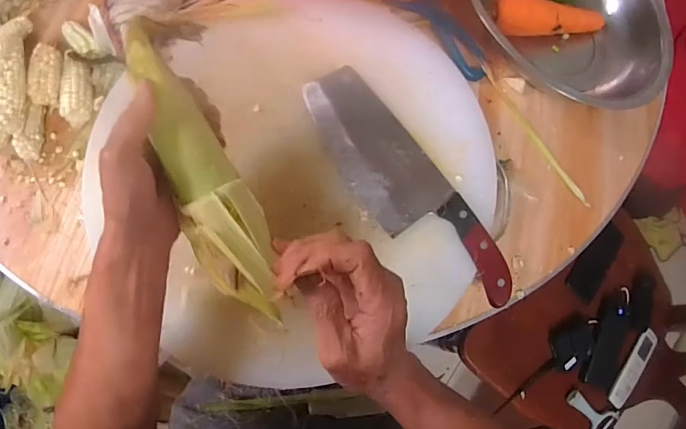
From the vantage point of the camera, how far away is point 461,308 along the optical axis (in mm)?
470

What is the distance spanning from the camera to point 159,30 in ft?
1.112

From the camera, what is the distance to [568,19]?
536 millimetres

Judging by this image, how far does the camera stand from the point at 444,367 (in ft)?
3.782

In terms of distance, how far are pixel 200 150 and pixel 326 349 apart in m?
0.173

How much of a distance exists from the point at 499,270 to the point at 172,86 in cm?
32.9

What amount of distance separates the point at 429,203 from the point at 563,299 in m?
0.499

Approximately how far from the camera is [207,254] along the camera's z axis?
0.358m

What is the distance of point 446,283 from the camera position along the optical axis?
1.459 ft

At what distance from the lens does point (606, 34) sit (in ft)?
1.839

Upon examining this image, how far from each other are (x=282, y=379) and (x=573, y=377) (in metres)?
0.622

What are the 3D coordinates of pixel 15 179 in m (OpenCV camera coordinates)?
(-0.377, -0.031, 0.461)

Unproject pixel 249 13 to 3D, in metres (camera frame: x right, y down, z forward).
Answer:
(-0.100, -0.230, 0.506)

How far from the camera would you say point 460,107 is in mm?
489

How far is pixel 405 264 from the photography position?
0.443m

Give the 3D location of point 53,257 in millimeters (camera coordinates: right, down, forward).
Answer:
(-307, 57, 450)
